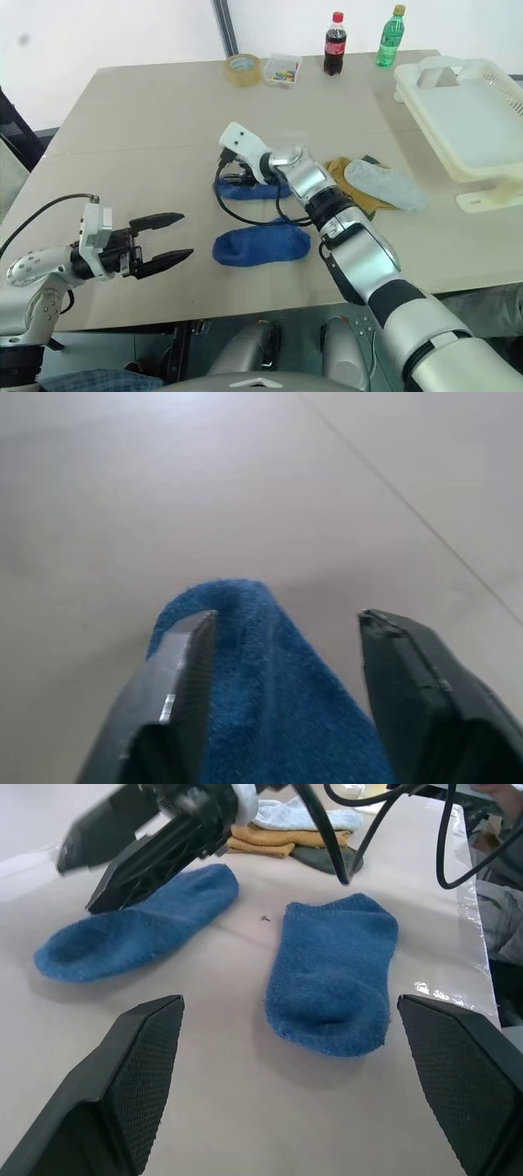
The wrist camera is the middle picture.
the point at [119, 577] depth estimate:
17.3 cm
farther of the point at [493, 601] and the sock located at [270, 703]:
the point at [493, 601]
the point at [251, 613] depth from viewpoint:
13.6 cm
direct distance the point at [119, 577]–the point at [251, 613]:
8.2 cm
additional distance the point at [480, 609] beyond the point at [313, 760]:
7.8 cm
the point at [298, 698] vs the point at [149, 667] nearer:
the point at [149, 667]
